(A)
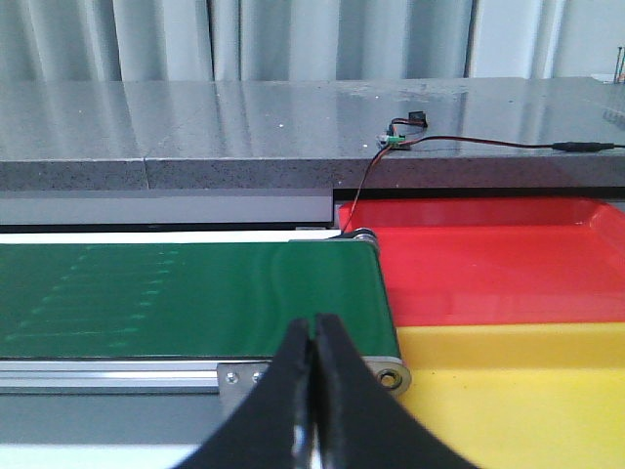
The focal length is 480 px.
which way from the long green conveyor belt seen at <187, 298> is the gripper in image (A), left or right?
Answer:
Right.
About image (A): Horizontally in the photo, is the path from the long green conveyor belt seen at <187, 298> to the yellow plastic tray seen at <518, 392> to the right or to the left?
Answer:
Right.
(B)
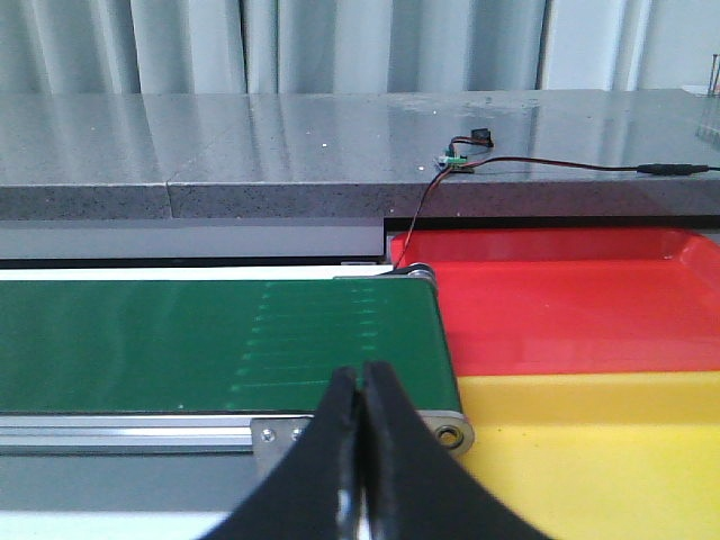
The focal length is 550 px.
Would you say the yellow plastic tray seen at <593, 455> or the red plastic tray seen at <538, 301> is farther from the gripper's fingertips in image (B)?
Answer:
The red plastic tray.
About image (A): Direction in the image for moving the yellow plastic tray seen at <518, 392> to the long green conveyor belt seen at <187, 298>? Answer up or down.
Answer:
Up.
